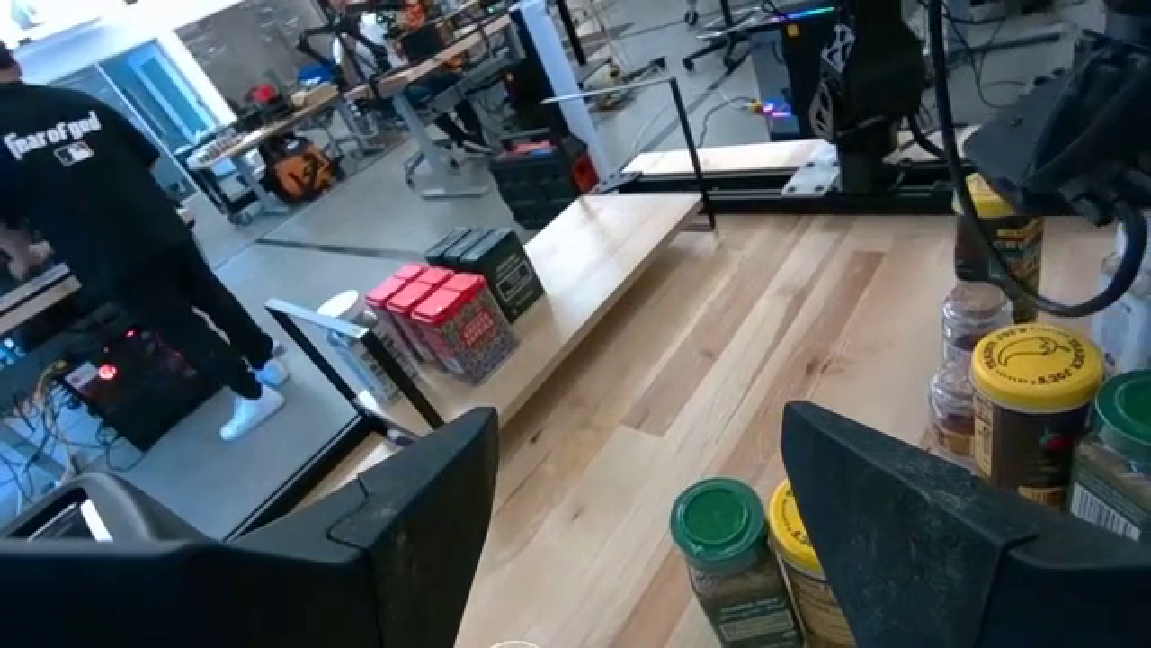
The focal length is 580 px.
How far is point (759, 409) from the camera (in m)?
0.45
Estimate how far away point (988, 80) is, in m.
2.36
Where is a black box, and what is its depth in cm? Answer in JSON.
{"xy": [497, 260], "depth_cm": 56.9}
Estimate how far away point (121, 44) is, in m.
4.08
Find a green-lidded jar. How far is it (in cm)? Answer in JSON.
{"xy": [716, 510], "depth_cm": 27.4}
